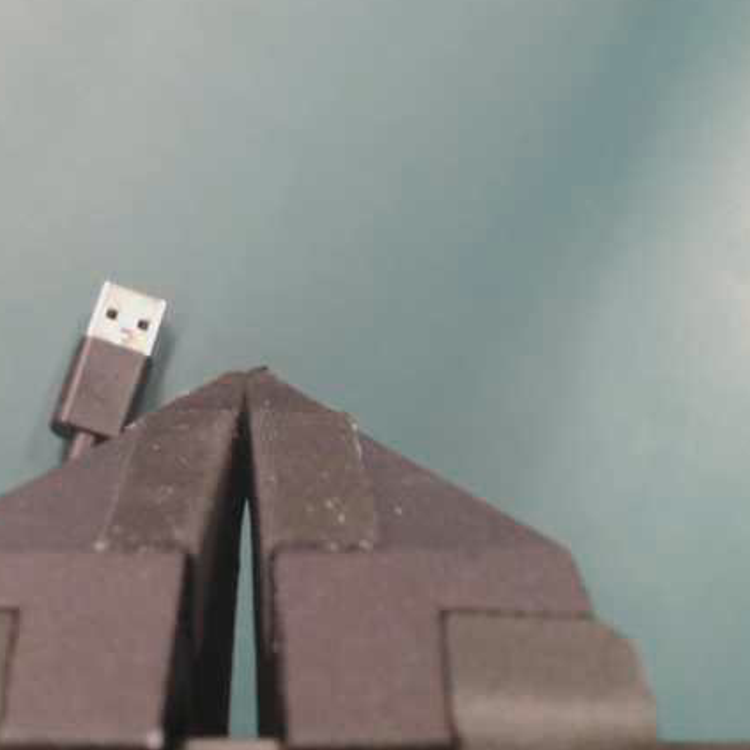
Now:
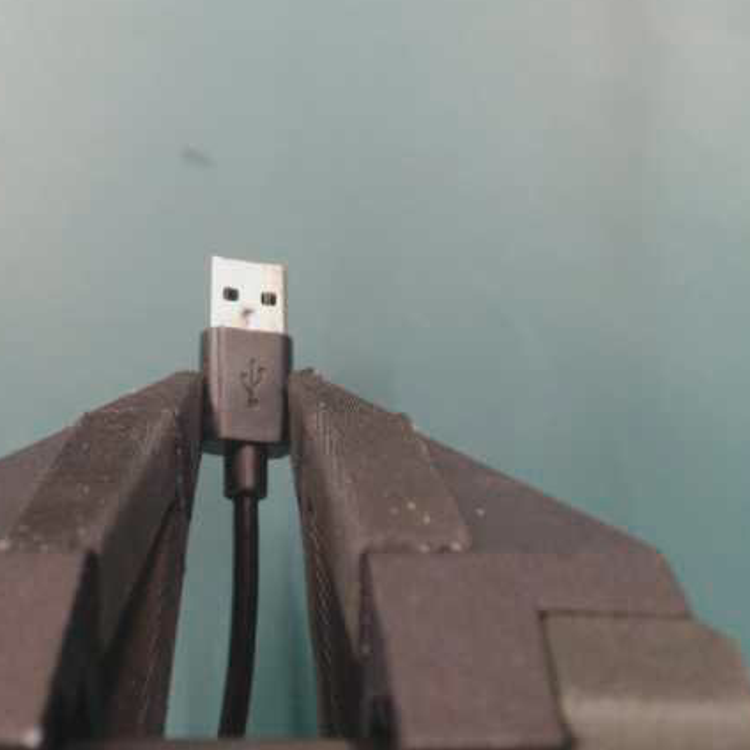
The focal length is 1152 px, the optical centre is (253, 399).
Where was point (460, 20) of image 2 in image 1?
[413, 275]
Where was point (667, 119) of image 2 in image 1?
[559, 446]
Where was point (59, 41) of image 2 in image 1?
[41, 142]
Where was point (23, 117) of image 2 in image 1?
out of view
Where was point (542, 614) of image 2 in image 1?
on the gripper
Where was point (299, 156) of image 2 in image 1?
[211, 340]
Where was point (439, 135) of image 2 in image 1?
[346, 373]
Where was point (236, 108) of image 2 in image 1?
[173, 271]
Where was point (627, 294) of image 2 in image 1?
hidden
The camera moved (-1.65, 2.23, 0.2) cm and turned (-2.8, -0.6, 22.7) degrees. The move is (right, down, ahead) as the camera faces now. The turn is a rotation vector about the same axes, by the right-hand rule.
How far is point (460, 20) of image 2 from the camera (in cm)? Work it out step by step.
Same point in image 1: (413, 275)
Lens distortion: small
With the camera's turn undone = (413, 275) rotated by (2.8, 0.6, -22.7) degrees = (354, 164)
Shift in y = 164 - 20 = 144 px
Pixels from centre = 164 - 399 = -235 px
Depth = (focal length · move down - pixels from centre · move ahead) / shift = (1152 · 2.23 - (-235) · 0.2) / 144 = (2568.96 - (-47)) / 144 = 2615.96 / 144 = 18.2 cm
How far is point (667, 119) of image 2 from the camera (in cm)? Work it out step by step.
Same point in image 1: (559, 446)
Lens distortion: small
With the camera's turn undone = (559, 446) rotated by (2.8, 0.6, -22.7) degrees = (556, 267)
Shift in y = 267 - 119 = 148 px
Pixels from centre = 267 - 399 = -132 px
Depth = (focal length · move down - pixels from centre · move ahead) / shift = (1152 · 2.23 - (-132) · 0.2) / 148 = (2568.96 - (-26.4)) / 148 = 2595.36 / 148 = 17.5 cm
